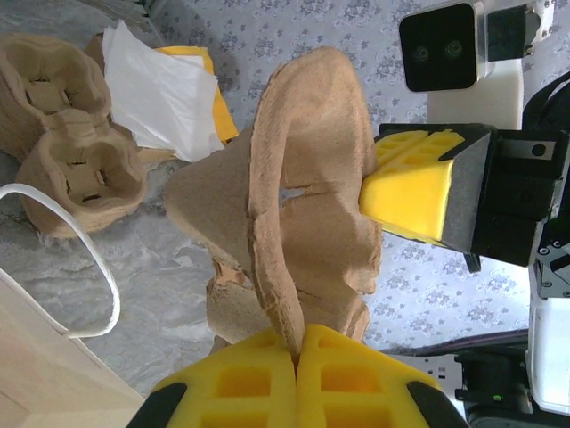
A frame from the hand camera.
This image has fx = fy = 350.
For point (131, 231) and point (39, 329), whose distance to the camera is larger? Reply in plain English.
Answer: The more distant is point (131, 231).
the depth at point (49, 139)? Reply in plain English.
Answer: I'd say 36.2cm.
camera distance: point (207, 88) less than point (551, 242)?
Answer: No.
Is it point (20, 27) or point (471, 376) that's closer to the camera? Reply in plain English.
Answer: It's point (471, 376).
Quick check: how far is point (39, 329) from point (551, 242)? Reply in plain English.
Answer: It's about 34.3cm.
